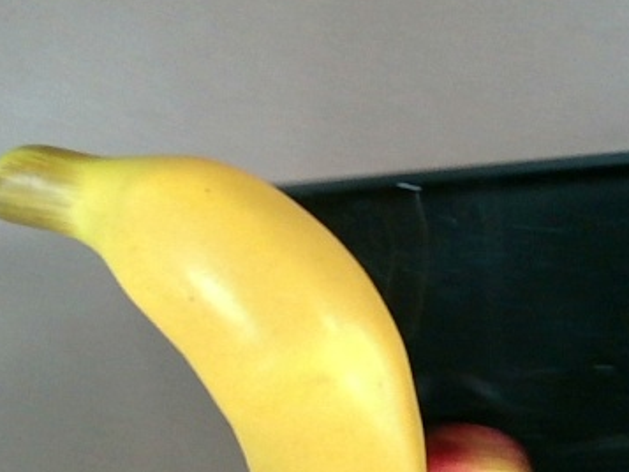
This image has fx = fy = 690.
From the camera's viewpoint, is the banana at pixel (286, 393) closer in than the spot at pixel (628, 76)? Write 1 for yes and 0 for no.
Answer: 1
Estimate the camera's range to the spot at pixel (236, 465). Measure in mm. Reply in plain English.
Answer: In this image, the depth of the spot at pixel (236, 465) is roughly 387 mm.
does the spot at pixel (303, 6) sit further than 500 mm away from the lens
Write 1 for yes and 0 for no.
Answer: 0
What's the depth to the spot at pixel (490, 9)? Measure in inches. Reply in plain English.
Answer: In this image, the depth of the spot at pixel (490, 9) is roughly 13.0 in.
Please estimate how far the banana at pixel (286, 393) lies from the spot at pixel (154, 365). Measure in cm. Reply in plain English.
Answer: As the crow flies, the banana at pixel (286, 393) to the spot at pixel (154, 365) is 27.9 cm.
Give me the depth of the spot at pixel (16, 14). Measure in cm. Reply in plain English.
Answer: The z-distance from the camera to the spot at pixel (16, 14) is 36.9 cm.
